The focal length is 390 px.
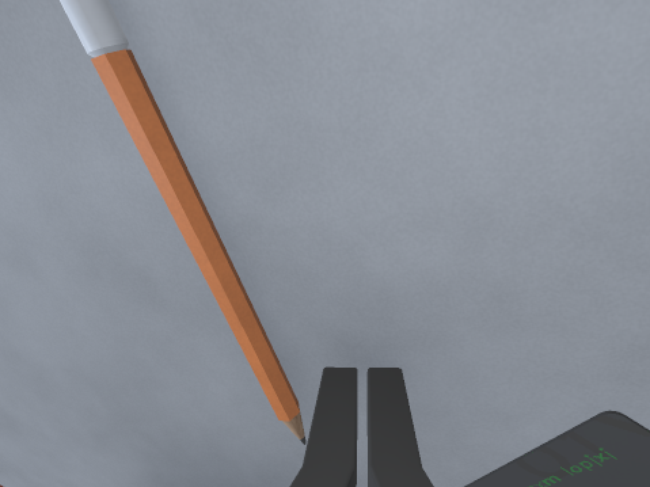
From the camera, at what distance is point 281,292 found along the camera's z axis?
101 millimetres

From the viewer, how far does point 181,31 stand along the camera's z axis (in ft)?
0.240

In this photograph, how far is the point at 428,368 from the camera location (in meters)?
0.099

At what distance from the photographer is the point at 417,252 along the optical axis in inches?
3.21

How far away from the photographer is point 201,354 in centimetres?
12.7

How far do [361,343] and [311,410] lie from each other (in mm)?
36

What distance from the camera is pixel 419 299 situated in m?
0.088

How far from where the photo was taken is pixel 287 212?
0.286 feet

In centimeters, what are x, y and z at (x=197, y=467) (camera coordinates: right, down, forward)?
(-5.1, 9.1, 17.1)

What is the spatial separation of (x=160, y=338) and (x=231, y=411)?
35 millimetres

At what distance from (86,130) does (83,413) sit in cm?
13.5

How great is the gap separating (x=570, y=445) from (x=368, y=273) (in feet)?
0.220

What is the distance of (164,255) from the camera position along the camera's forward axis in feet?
0.355

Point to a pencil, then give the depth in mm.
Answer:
(174, 181), 85 mm

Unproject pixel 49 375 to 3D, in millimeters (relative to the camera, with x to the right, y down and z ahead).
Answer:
(-107, 51, 169)
